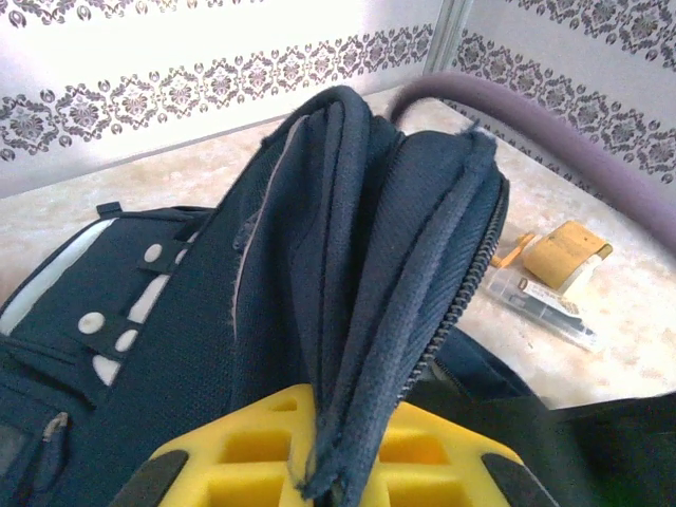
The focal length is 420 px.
The surface at 556,346 and the surface at 42,31 sit about sixty-one centimetres from each other.
The camera sees the surface at 304,188 at a depth of thirteen centimetres.
When the surface at 395,87 and the surface at 661,388 are compared by camera distance, the farther is the surface at 395,87.
